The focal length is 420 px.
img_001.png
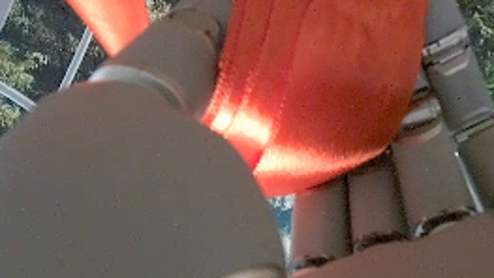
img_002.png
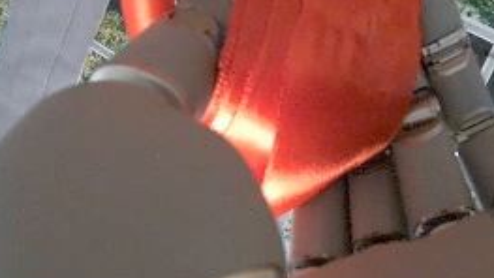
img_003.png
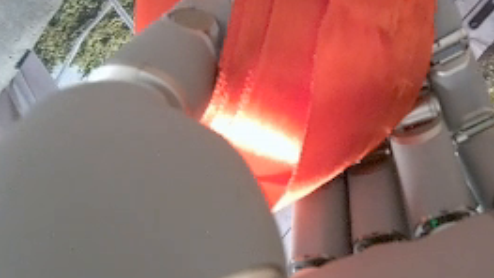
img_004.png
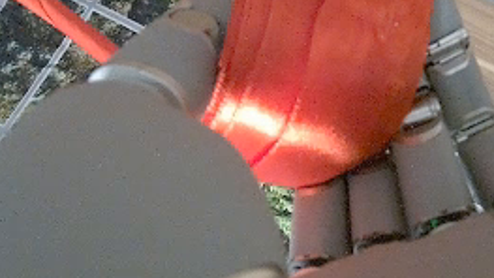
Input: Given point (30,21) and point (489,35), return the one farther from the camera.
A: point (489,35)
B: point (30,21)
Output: B
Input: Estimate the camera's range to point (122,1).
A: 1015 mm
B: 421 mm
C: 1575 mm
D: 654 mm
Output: D
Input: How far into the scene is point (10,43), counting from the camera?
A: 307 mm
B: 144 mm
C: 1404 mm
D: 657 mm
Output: D
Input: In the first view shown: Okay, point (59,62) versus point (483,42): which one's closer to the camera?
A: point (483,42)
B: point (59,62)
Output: A
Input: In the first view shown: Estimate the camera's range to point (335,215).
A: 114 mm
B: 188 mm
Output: A
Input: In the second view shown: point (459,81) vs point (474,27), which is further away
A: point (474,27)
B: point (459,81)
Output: A
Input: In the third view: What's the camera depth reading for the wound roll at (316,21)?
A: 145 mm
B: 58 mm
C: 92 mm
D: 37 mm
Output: C
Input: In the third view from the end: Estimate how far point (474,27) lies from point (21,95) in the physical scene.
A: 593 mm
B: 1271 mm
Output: A
